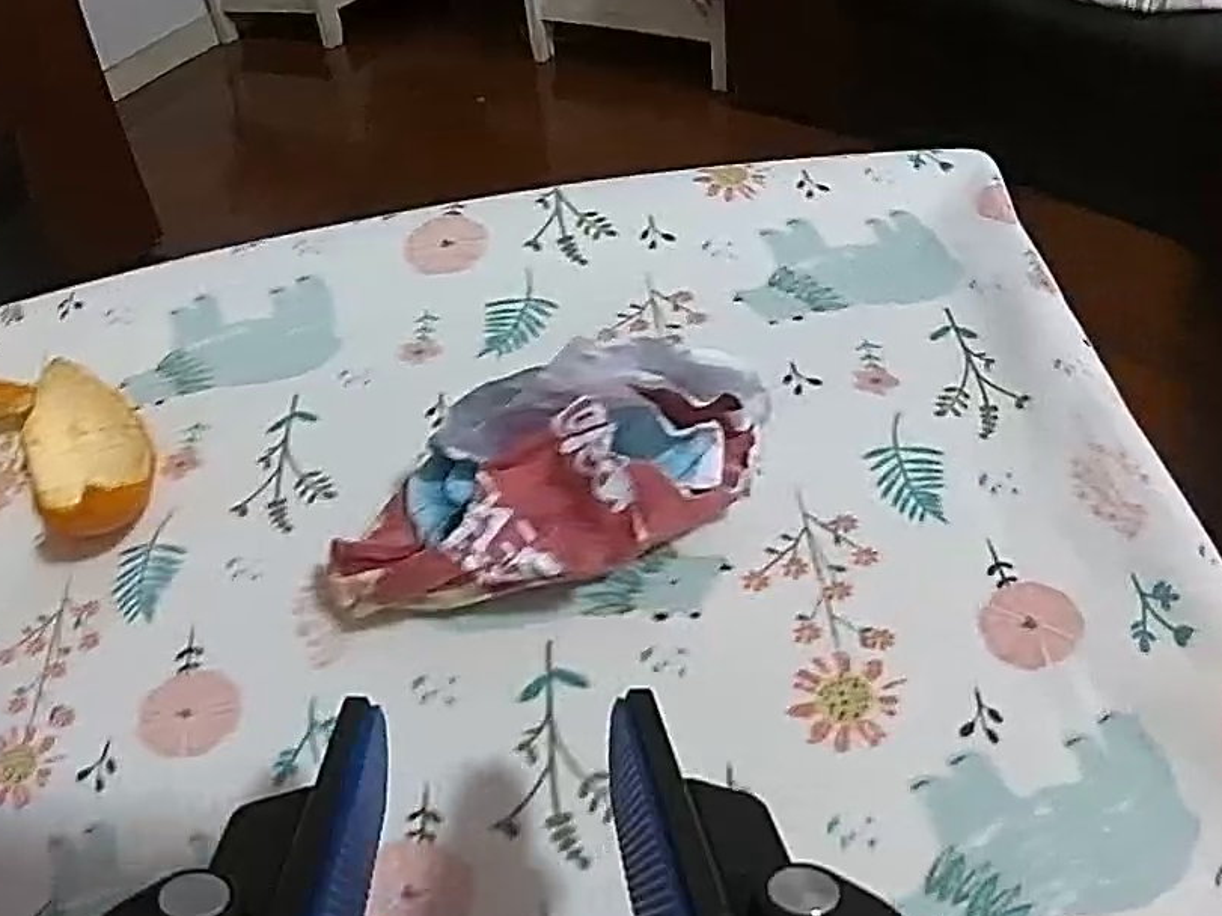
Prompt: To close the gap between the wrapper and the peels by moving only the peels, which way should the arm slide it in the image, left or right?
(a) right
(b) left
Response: a

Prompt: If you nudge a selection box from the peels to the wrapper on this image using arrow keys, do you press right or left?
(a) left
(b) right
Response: b

